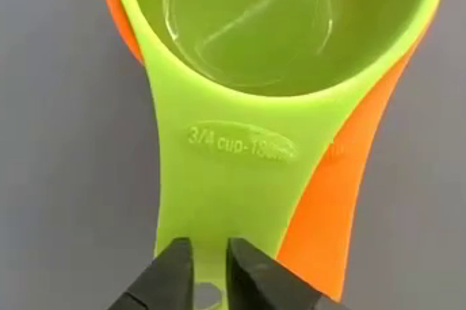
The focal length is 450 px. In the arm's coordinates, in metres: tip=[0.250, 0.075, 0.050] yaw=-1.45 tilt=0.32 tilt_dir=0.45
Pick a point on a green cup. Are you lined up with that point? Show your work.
Green cup: at (277, 26)
Going straight down, the gripper lands at: (221, 230)
Error right in the image ≈ 0.015 m
Error up in the image ≈ 0.063 m
Image right, in the arm's axes = (cos(yaw), sin(yaw)) = (cos(-1.45), sin(-1.45)) = (0.121, -0.993)
Image up, in the arm's axes = (-sin(yaw), cos(yaw)) = (0.993, 0.121)
Move = error right × image right + error up × image up = 0.015 × (0.121, -0.993) + 0.063 × (0.993, 0.121) = (0.064, -0.007) m
Goal = tip + move = (0.250, 0.075) + (0.064, -0.007) = (0.314, 0.068) m
Length of the move = √(0.064² + (-0.007)²) = 0.064 m
Lined up (within 0.02 m)? 0.064 ≥ 0.02, so no
